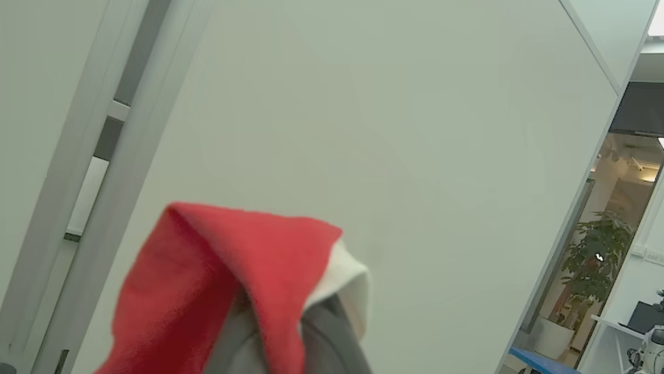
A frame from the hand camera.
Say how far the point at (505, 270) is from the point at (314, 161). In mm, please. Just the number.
498
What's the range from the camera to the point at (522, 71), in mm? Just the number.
690
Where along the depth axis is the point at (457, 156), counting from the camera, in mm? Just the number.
646
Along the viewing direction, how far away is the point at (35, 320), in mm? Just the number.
359
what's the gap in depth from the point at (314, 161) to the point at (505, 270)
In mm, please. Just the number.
325
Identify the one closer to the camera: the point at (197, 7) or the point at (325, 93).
point at (197, 7)
